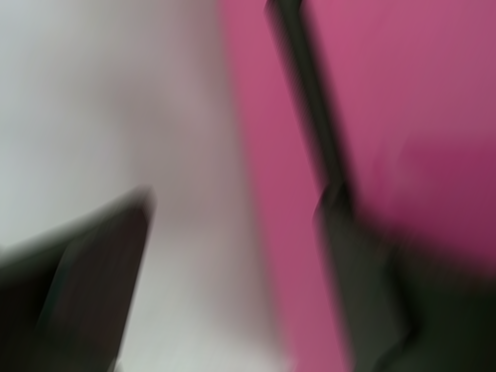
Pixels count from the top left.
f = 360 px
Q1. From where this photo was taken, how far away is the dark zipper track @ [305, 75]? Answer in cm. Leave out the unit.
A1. 14.3

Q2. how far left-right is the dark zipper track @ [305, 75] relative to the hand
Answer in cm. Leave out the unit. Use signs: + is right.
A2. +2.9

